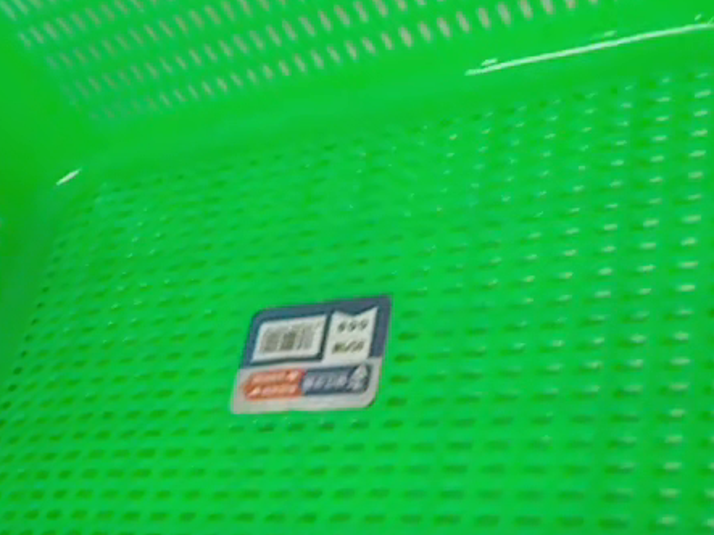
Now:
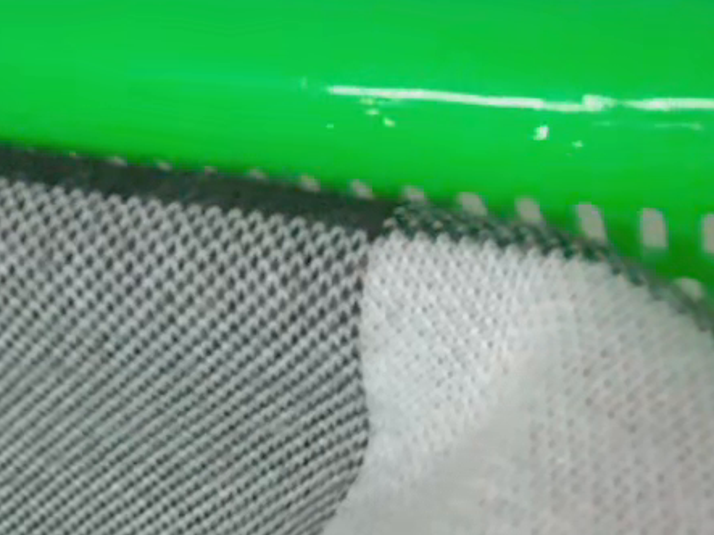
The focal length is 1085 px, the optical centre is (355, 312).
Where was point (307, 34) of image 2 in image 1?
out of view
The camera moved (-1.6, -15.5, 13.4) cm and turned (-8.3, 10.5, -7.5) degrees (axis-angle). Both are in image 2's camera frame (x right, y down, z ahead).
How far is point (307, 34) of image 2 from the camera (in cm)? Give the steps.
Same point in image 1: out of view, so can't triangulate
Depth by eye ≈ 15.6 cm
